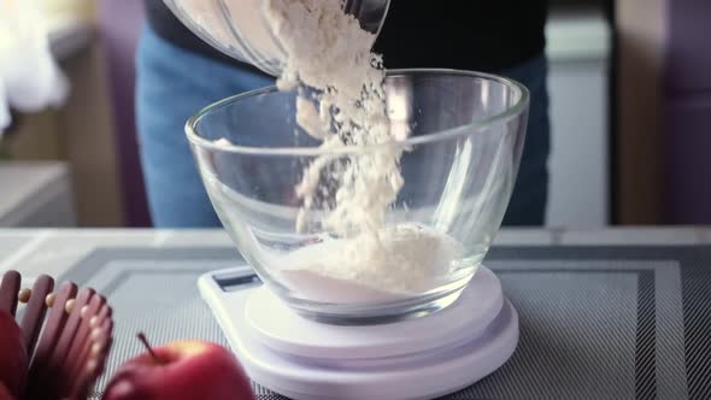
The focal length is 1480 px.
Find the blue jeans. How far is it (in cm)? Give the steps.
Location: (216, 82)
Endpoints: (136, 118), (545, 151)
Span in pixels = sqrt((545 - 136)^2 + (151 - 118)^2) = 410 px
Actual span ≈ 40.5 cm
Distance from the camera = focal length * actual span / span in pixels = 1480 * 40.5 / 410 = 146.2 cm
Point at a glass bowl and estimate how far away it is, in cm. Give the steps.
Location: (424, 205)
Endpoints: (217, 210), (516, 171)
Span in pixels = sqrt((516 - 217)^2 + (210 - 171)^2) = 302 px
Actual span ≈ 20.7 cm
Distance from the camera = focal length * actual span / span in pixels = 1480 * 20.7 / 302 = 101.4 cm
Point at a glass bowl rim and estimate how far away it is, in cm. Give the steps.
Location: (362, 148)
Endpoints: (188, 139), (528, 103)
Span in pixels = sqrt((528 - 188)^2 + (139 - 103)^2) = 342 px
Actual span ≈ 22.4 cm
Distance from the camera = focal length * actual span / span in pixels = 1480 * 22.4 / 342 = 96.9 cm
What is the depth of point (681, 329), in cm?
104.0
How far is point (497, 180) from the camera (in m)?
1.02
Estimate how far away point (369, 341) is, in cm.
97.9
